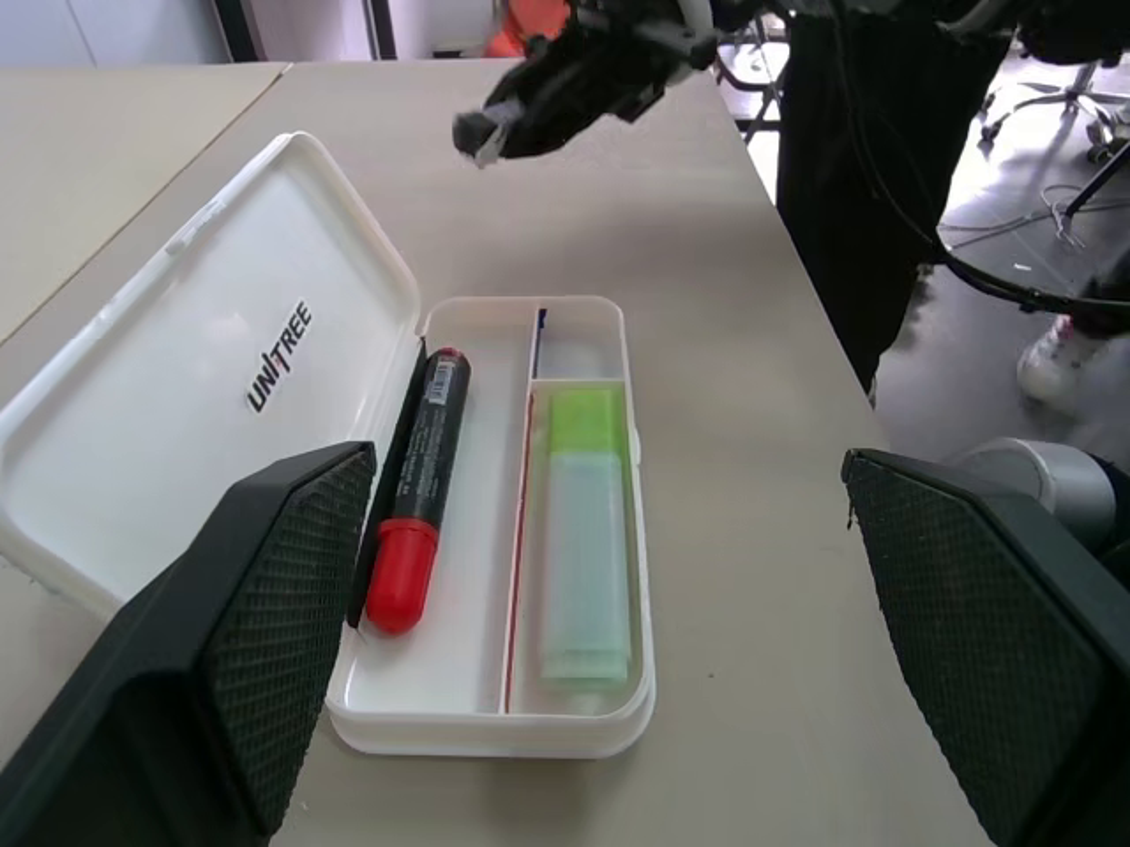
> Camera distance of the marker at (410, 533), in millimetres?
Depth: 210 millimetres.
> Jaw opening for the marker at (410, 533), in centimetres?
Just about 1.6 centimetres.
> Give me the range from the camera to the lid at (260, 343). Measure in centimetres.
Looks like 20.0 centimetres.
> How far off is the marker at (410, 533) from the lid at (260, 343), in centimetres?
It comes to 7.1 centimetres.
